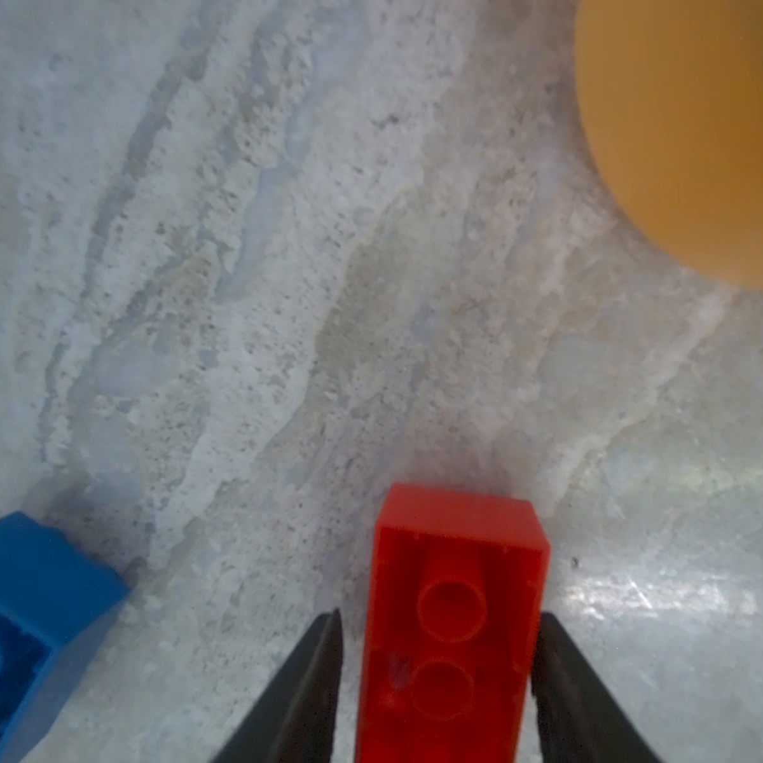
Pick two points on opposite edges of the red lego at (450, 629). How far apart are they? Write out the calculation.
Physical size: about 3.1 cm
Edge pixels: (367, 622), (535, 638)
Apparent size = sqrt((535 - 367)^2 + (638 - 622)^2) = 169 px
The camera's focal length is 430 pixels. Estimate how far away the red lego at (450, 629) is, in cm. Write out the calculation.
Distance from the camera = focal length * physical size / apparent size = 430 * 3.1 / 169 = 7.9 cm
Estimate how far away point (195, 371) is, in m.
0.10
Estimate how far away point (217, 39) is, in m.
0.09
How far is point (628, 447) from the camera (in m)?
0.10
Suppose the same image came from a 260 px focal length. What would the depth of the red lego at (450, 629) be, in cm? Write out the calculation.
Distance from the camera = focal length * physical size / apparent size = 260 * 3.1 / 169 = 4.8 cm
